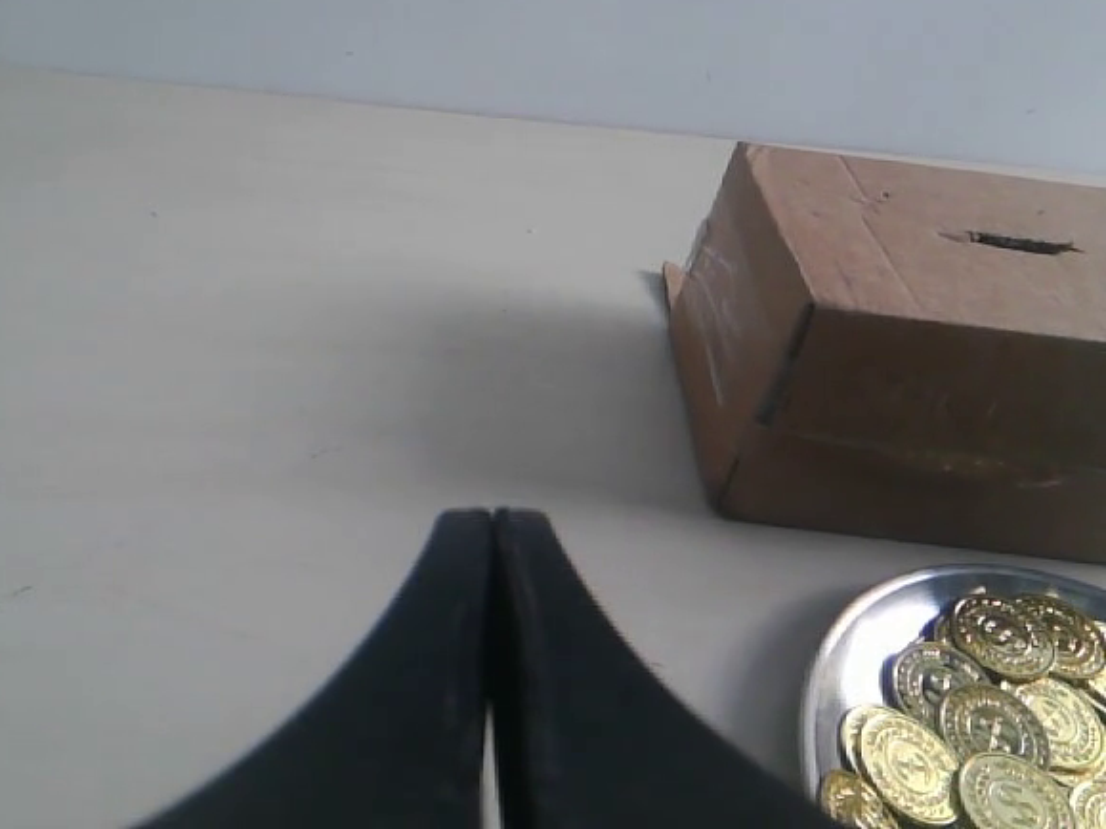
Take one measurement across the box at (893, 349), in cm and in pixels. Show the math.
Actual size ~ 16.4 cm
Edge pixels: (872, 536), (914, 164)
Size in pixels = sqrt((914 - 872)**2 + (536 - 164)**2) = 374 px
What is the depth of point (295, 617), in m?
0.31
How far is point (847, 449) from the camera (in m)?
0.35
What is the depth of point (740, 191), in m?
0.40
